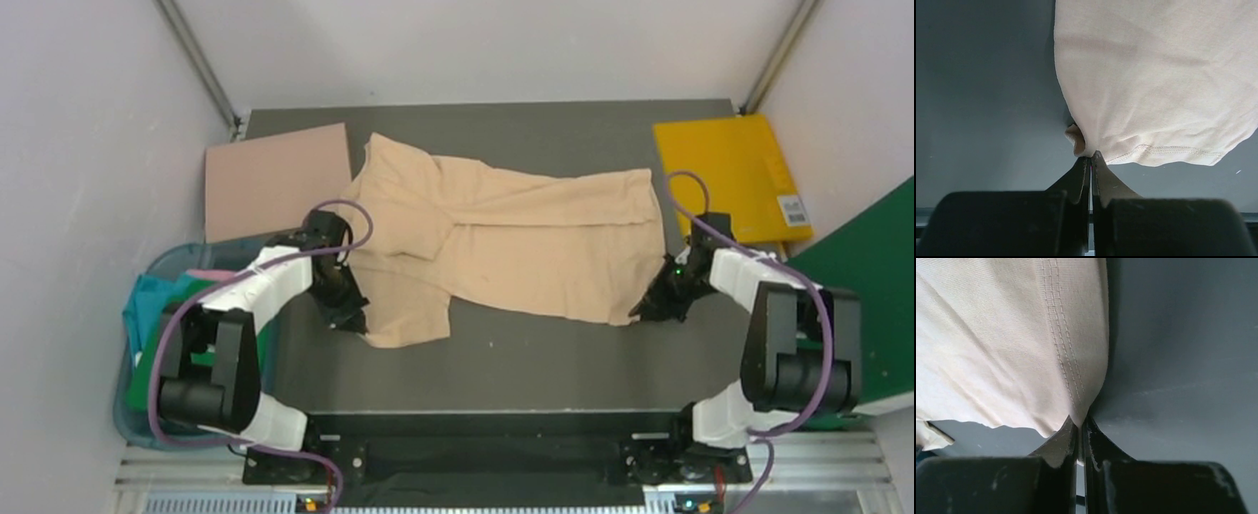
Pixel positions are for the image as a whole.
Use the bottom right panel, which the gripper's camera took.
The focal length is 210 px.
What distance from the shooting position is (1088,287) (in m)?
0.078

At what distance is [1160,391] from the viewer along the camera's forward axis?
10.2 centimetres

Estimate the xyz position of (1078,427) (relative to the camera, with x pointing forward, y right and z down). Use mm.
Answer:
(112, -5, 21)

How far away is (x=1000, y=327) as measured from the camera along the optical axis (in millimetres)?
116

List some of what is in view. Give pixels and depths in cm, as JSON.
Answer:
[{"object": "beige t-shirt", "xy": [996, 343], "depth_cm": 12.7}]

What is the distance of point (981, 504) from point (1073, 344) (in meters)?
0.076

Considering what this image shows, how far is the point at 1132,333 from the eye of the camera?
8.6cm

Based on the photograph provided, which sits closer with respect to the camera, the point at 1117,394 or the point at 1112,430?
the point at 1117,394

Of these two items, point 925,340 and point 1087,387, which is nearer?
point 1087,387

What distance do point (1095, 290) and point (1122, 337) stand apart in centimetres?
2.2

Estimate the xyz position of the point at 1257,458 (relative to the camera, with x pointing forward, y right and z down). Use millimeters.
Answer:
(108, 89, 37)

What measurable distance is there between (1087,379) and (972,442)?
0.298 m

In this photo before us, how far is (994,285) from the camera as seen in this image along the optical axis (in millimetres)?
98

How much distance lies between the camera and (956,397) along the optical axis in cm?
21.3

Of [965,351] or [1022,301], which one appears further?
[965,351]

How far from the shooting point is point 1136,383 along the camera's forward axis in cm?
10.5

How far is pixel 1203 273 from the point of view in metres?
0.063

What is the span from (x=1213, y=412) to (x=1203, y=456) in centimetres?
4.1
